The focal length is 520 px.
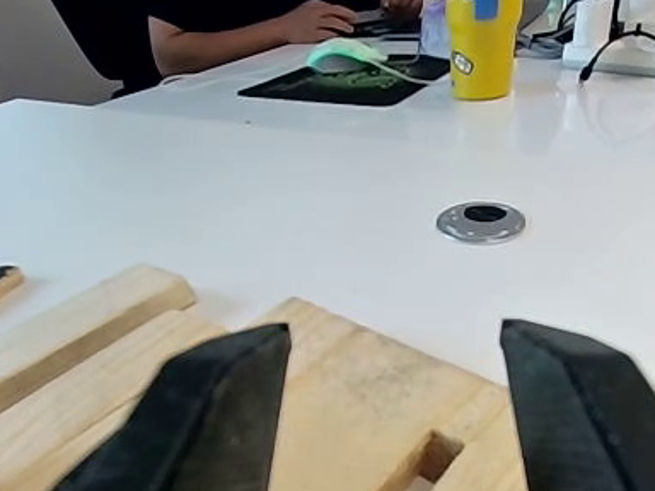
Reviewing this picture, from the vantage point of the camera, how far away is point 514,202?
36.9cm

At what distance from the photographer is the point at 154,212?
1.411ft

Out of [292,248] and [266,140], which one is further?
[266,140]

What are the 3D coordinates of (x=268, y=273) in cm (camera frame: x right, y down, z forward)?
(-3.6, 1.8, 32.5)

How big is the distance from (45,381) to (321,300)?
13.6 cm

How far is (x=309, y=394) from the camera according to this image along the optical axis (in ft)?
0.628

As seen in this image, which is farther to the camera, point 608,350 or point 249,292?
point 249,292

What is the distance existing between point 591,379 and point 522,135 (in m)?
0.464

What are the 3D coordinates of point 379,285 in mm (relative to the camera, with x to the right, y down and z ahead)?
(30, 23, 296)

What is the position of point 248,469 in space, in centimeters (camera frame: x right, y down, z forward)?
(-1.2, 3.4, 7.7)

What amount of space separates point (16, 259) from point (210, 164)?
0.621 ft

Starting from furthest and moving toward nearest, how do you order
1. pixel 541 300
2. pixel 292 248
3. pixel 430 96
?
1. pixel 430 96
2. pixel 292 248
3. pixel 541 300

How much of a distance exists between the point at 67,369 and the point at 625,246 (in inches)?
12.13

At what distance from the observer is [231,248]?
14.21 inches

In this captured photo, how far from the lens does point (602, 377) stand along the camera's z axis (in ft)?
0.213

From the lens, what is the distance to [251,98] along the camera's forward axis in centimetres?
73.7

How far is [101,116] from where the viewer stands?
0.725 metres

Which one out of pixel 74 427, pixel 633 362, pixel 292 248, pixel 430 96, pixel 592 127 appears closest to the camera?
pixel 633 362

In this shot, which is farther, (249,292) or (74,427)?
(249,292)

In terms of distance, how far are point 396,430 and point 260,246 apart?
210mm

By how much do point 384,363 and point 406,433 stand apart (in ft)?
0.121

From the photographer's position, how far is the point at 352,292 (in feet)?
0.966

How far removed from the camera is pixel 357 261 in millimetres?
323
